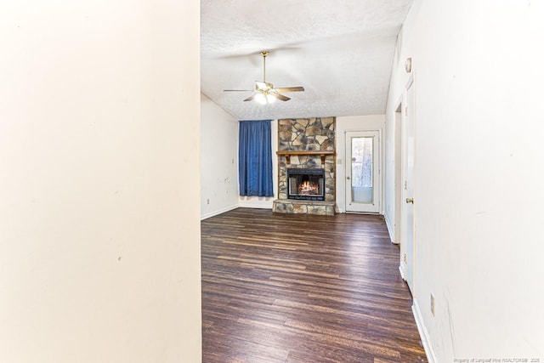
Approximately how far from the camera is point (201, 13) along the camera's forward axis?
304 cm

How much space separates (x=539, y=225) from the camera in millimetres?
750

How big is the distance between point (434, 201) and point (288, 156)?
18.6 ft

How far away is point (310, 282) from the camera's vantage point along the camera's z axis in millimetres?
2809

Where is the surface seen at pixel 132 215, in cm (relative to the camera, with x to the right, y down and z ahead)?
(-42, 10, 85)

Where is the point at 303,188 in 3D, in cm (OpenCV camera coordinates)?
(80, 18, 737)

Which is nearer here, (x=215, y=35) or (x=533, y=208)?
(x=533, y=208)

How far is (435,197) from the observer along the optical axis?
1.69 m

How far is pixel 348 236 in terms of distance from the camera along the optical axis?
455 cm

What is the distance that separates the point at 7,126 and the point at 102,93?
238 mm

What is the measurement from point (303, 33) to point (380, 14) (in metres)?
0.90

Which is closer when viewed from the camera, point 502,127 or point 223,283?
point 502,127

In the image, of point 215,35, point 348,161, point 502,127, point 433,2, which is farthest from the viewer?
point 348,161

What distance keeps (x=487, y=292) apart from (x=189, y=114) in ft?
4.17

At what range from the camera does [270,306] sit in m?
2.36

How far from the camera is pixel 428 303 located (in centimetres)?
181

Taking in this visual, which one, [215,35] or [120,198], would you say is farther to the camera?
[215,35]

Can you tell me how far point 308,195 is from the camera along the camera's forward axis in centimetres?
729

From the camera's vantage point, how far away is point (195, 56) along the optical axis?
1.12 m

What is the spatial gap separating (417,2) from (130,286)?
2.91 m

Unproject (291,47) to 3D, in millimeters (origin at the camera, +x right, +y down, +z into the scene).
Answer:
(261, -1832, 3875)

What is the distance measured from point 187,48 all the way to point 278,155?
6.38 meters

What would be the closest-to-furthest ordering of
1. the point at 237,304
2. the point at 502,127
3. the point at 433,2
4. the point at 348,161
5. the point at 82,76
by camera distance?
the point at 82,76, the point at 502,127, the point at 433,2, the point at 237,304, the point at 348,161
